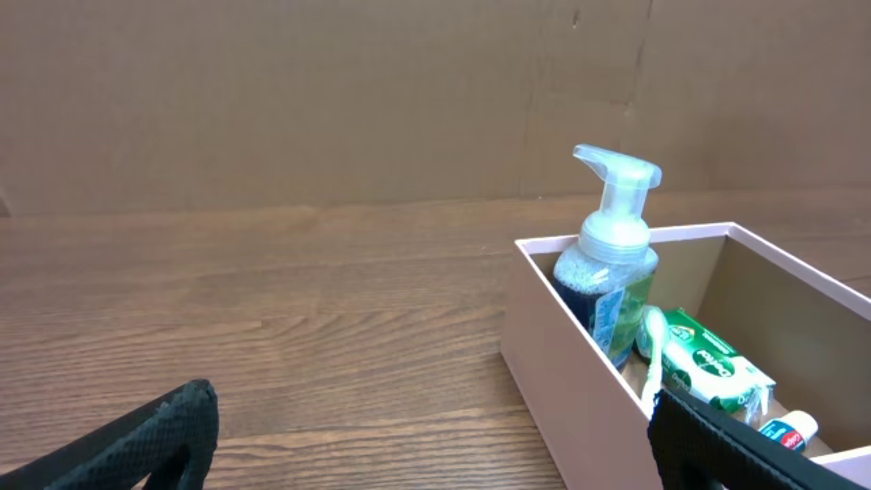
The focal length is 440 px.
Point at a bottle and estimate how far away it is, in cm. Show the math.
Position in the image: (606, 266)
Endpoints: (565, 251), (657, 266)
Apparent size = √((657 − 565)² + (266 − 251)²) = 93 px
Actual size ≈ 6.1 cm
Depth = focal length × actual size ÷ apparent size = 440 × 6.1 ÷ 93 = 28.9 cm
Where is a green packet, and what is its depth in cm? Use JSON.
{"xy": [705, 369], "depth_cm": 31.1}
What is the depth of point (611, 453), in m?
0.21
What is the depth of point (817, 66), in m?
0.62
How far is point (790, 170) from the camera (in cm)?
70.3
